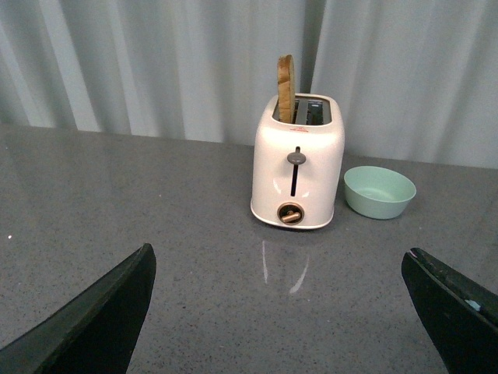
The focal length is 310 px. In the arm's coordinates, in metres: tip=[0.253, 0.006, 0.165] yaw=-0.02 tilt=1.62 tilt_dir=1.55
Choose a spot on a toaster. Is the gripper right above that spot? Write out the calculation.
Toaster: at (298, 155)
Where the gripper would land: below the image
Gap right in the image ≈ 0.057 m
Gap up in the image ≈ 0.288 m
Image right, in the arm's axes = (cos(yaw), sin(yaw)) = (cos(-0.02), sin(-0.02)) = (1.000, -0.020)
Image up, in the arm's axes = (-sin(yaw), cos(yaw)) = (0.020, 1.000)
Move = gap right × image right + gap up × image up = 0.057 × (1.000, -0.020) + 0.288 × (0.020, 1.000) = (0.063, 0.287) m
Goal = tip + move = (0.253, 0.006) + (0.063, 0.287) = (0.316, 0.293) m
Distance to move = √(0.063² + 0.287²) = 0.294 m
Lined up (within 0.02 m)? 0.294 ≥ 0.02, so no
